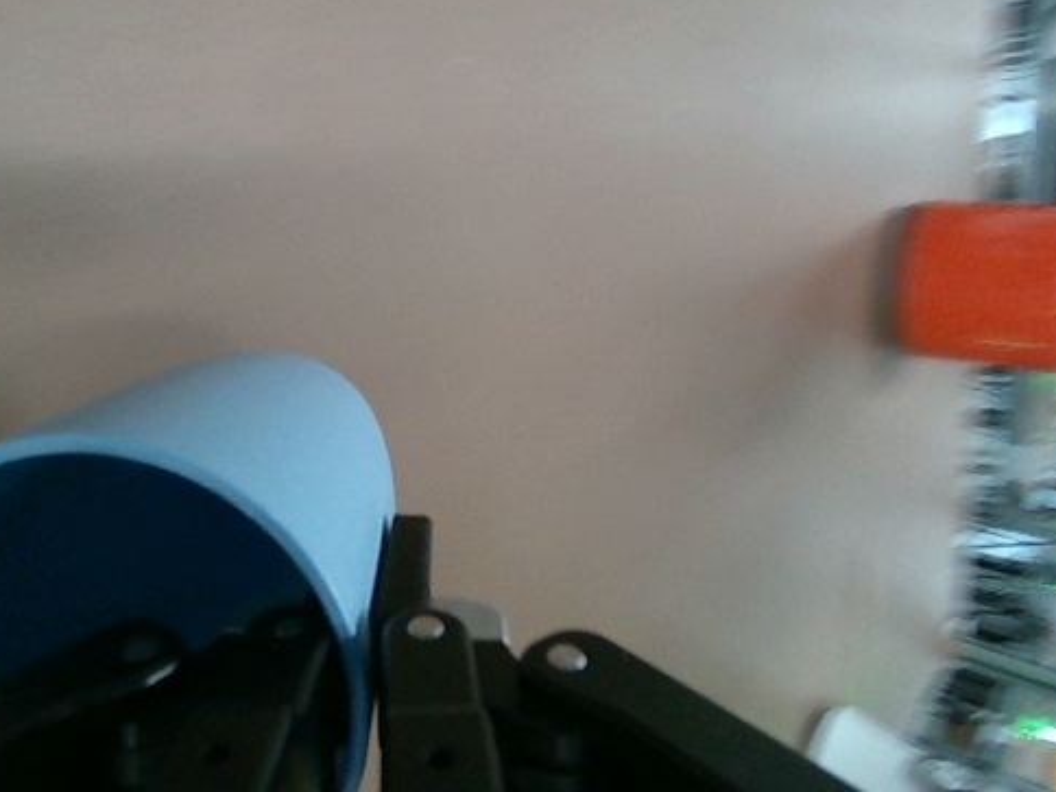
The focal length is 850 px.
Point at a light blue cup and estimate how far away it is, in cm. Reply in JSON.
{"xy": [160, 535], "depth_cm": 19.2}
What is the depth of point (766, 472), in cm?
69.7
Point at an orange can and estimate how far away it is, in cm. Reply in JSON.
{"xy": [1009, 284], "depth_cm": 82.4}
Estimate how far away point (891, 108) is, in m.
0.859
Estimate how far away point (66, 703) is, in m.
0.102
